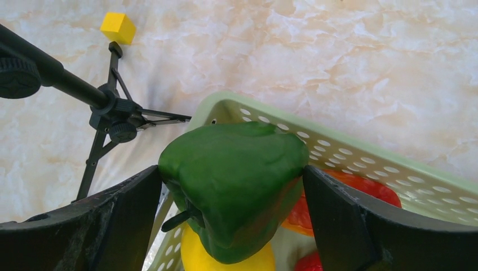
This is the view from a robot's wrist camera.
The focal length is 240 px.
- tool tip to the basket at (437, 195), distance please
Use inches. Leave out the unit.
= 5.3
